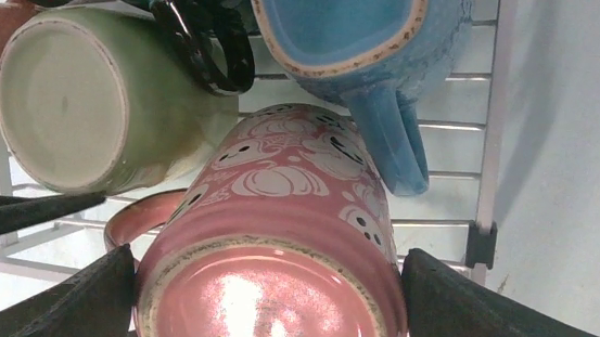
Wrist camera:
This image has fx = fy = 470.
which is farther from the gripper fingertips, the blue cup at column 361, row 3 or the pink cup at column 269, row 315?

the blue cup

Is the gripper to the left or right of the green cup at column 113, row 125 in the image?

right

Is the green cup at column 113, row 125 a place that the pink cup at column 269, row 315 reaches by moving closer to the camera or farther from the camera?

farther

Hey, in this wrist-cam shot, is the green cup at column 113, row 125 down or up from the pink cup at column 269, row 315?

up

